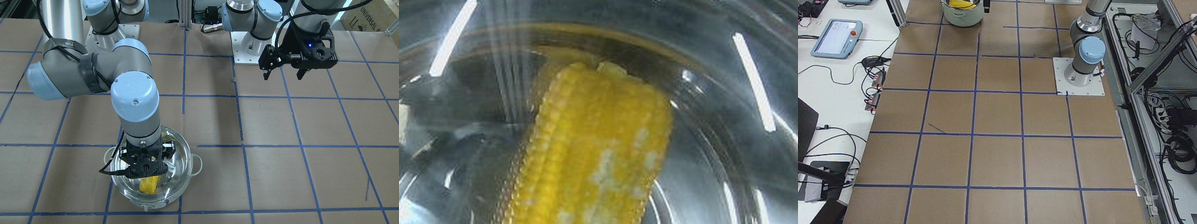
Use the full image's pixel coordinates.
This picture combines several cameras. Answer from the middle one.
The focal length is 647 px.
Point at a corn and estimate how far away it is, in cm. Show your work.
Position in the image: (585, 167)
Endpoints: (522, 153), (647, 199)
Apparent size = √((647 - 522)² + (199 - 153)²) = 133 px
Actual size ≈ 5.1 cm
Distance = focal length × actual size / apparent size = 647 × 5.1 / 133 = 24.8 cm
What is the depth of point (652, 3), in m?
0.20
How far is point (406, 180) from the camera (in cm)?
27.8
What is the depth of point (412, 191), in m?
0.28
